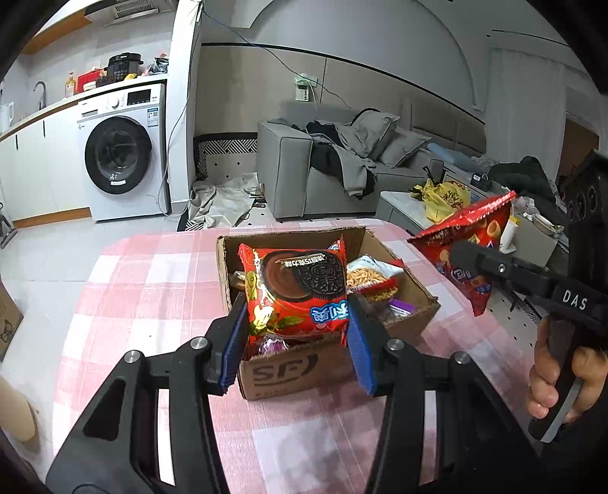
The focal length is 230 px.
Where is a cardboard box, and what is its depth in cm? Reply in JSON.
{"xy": [313, 364], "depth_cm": 21.7}
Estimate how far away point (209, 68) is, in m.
1.881
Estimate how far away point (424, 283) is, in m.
0.455
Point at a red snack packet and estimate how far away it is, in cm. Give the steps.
Position in the image: (294, 288)
Edges: (245, 293), (345, 284)
Apparent size = √((345 − 245)² + (293 − 284)²) = 100 px
Actual size ≈ 5.3 cm
Depth = focal length × actual size / apparent size = 230 × 5.3 / 100 = 12.2 cm
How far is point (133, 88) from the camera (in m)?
1.128
